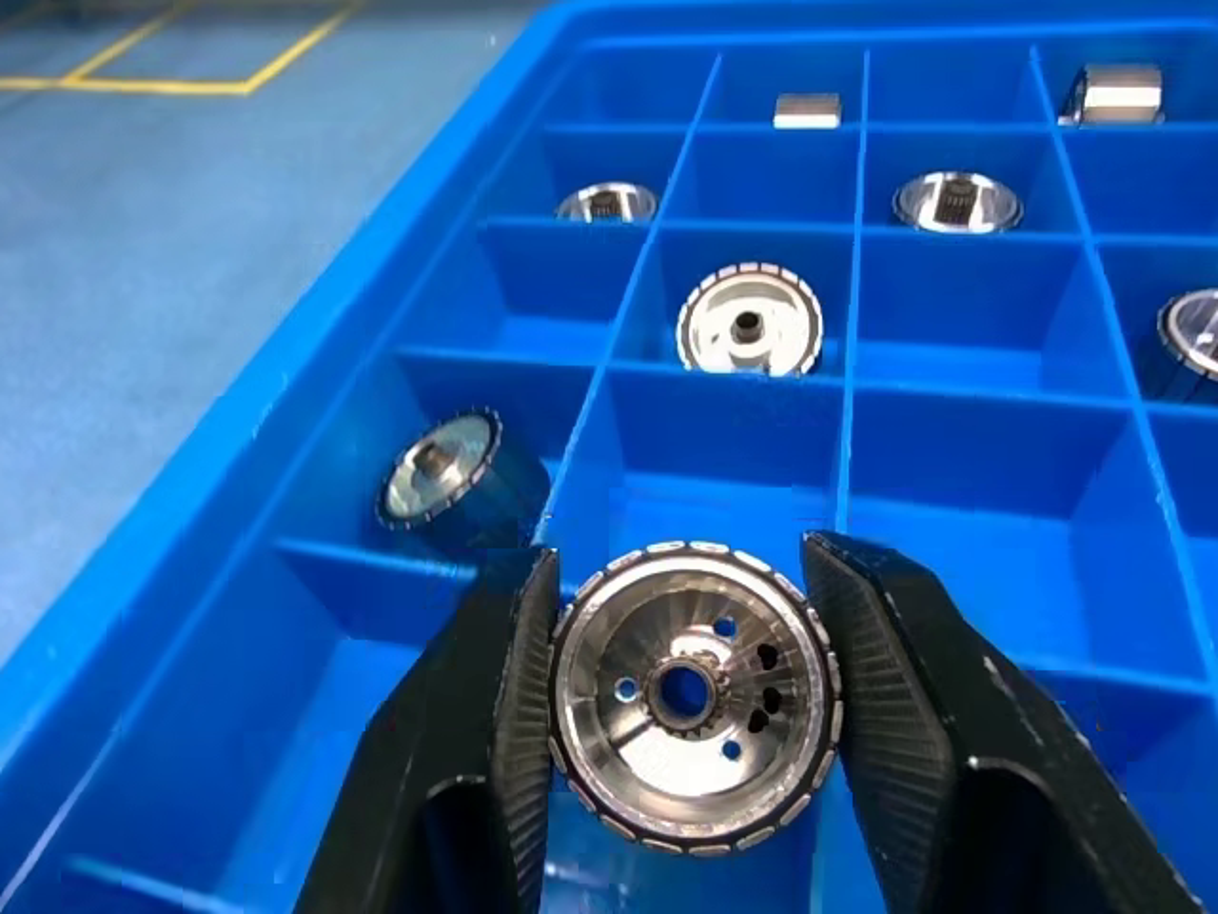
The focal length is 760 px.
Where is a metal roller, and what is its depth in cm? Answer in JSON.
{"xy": [695, 684], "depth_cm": 10.2}
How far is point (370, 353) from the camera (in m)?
0.170
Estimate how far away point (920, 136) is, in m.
0.227
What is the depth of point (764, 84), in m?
0.276
